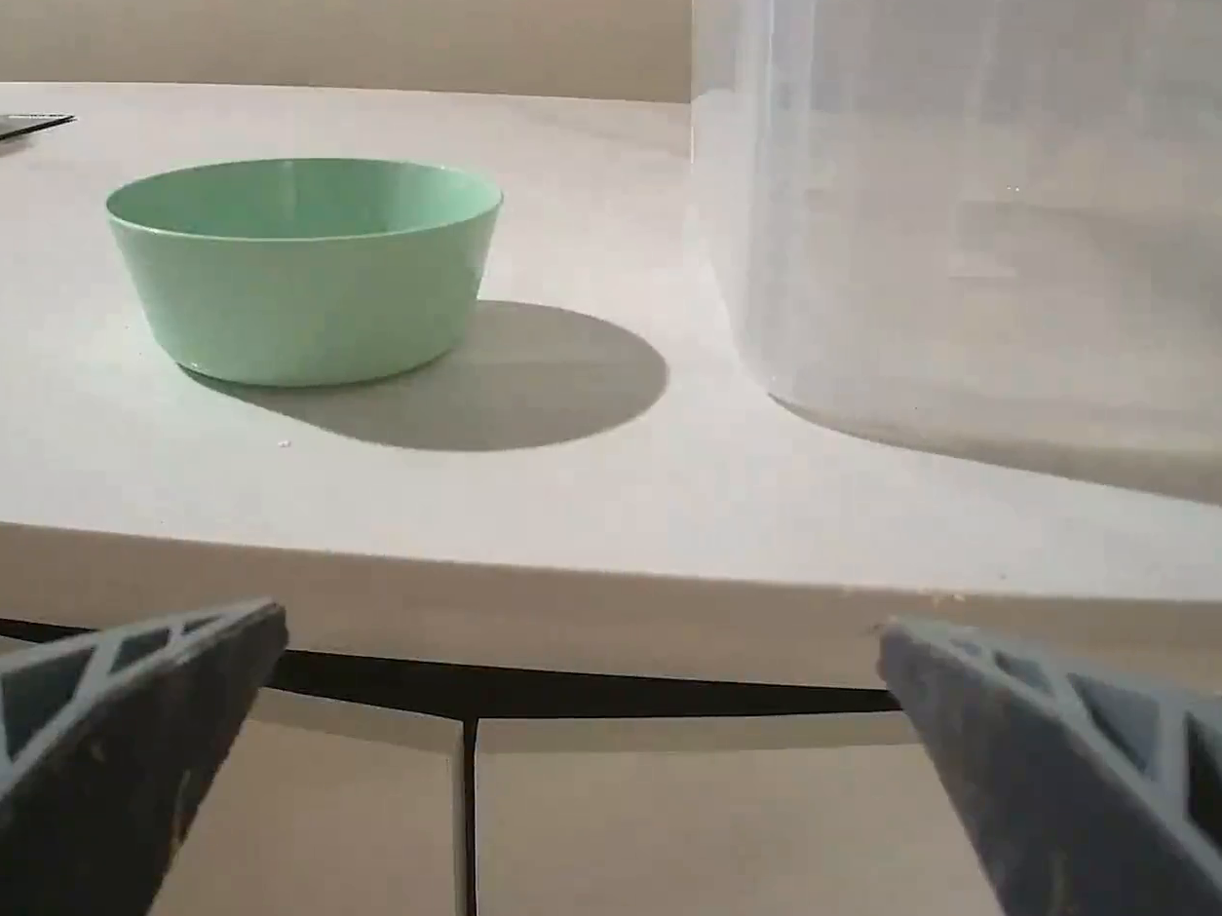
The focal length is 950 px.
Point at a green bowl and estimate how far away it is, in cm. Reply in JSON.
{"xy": [273, 270], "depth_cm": 23.7}
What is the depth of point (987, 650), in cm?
9.7
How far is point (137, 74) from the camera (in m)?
1.168
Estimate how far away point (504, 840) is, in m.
0.196
